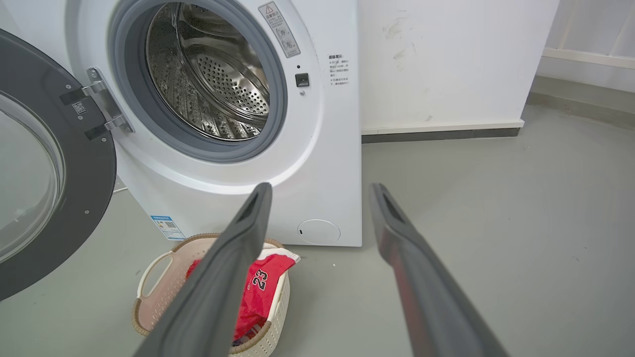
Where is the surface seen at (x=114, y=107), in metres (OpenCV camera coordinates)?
(-0.421, -0.144, 0.505)

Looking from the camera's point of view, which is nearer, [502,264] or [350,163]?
[350,163]

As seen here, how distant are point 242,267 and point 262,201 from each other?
28 millimetres

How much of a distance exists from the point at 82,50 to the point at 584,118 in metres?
1.816

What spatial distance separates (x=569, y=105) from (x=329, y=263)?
1437 mm

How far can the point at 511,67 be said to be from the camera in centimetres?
88.3

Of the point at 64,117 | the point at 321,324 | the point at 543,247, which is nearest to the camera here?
the point at 64,117

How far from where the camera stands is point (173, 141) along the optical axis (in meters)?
0.551

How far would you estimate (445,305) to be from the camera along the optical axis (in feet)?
0.208

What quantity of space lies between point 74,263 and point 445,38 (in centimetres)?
150.3

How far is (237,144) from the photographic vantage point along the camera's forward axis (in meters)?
0.569

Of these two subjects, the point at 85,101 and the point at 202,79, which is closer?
the point at 85,101

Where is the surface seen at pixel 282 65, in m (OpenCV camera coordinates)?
(-0.056, -0.188, 0.415)

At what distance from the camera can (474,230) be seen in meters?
0.704

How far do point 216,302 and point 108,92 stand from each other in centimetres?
61.6

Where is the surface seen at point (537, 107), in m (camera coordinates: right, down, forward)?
(1.130, -0.347, 1.201)

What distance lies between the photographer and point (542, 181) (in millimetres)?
815

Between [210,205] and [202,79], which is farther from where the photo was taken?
[202,79]

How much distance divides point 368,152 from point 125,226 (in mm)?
1015

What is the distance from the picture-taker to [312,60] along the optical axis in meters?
0.397

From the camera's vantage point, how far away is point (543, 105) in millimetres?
1218

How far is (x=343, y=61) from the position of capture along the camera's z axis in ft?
1.240

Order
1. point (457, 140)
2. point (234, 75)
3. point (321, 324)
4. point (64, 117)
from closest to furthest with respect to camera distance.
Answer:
point (64, 117) < point (321, 324) < point (234, 75) < point (457, 140)
